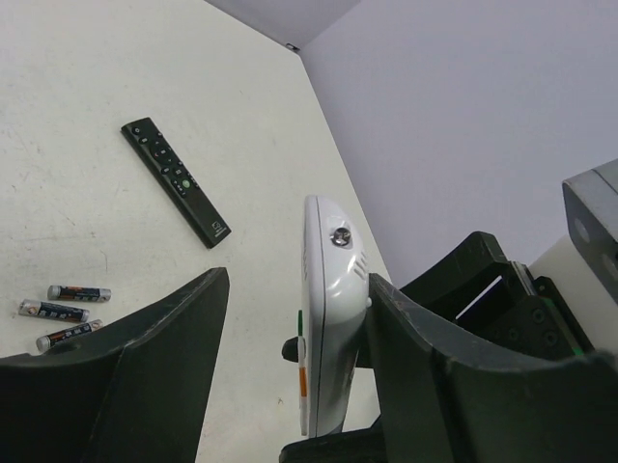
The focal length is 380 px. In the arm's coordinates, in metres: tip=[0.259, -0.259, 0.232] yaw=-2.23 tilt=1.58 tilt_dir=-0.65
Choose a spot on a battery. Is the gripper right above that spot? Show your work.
Battery: pixel (68, 293)
Where the gripper would land: (52, 385)
Offset right in the image ≈ -0.020 m, after correcting for the viewing angle (in raw pixels, the point is right of the landing spot)
Offset up in the image ≈ 0.058 m
Image right, in the arm's axes = (cos(yaw), sin(yaw)) = (cos(-2.23), sin(-2.23)) = (-0.612, -0.790)
Image up, in the arm's axes = (-sin(yaw), cos(yaw)) = (0.790, -0.612)
Move = offset right * image right + offset up * image up = -0.020 * (-0.612, -0.790) + 0.058 * (0.790, -0.612) = (0.058, -0.020) m
Goal = tip + move = (0.259, -0.259) + (0.058, -0.020) = (0.317, -0.279) m
Distance to move = sqrt(0.058^2 + (-0.020)^2) = 0.061 m
Lined up (within 0.02 m)? 0.061 >= 0.02, so no
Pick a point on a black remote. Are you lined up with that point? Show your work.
Black remote: pixel (142, 134)
Where the gripper would land: (52, 385)
Offset right in the image ≈ -0.025 m, after correcting for the viewing angle (in raw pixels, the point is right of the landing spot)
Offset up in the image ≈ 0.238 m
Image right, in the arm's axes = (cos(yaw), sin(yaw)) = (cos(-2.23), sin(-2.23)) = (-0.612, -0.790)
Image up, in the arm's axes = (-sin(yaw), cos(yaw)) = (0.790, -0.612)
Move = offset right * image right + offset up * image up = -0.025 * (-0.612, -0.790) + 0.238 * (0.790, -0.612) = (0.203, -0.126) m
Goal = tip + move = (0.259, -0.259) + (0.203, -0.126) = (0.462, -0.385) m
Distance to move = sqrt(0.203^2 + (-0.126)^2) = 0.239 m
Lined up (within 0.02 m)? 0.239 >= 0.02, so no
